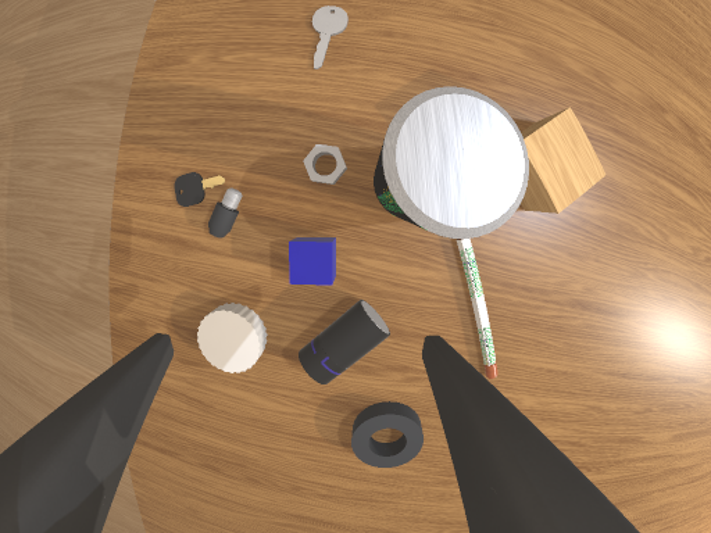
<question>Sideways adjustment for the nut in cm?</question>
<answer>0.2 to the right</answer>
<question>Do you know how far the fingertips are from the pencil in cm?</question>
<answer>17.4</answer>
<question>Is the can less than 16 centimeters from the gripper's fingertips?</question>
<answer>yes</answer>
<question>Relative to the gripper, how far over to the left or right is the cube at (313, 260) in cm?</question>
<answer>0.3 to the right</answer>
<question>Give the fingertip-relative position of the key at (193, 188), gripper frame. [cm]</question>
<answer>9.2 to the left, 2.7 up, 16.2 forward</answer>
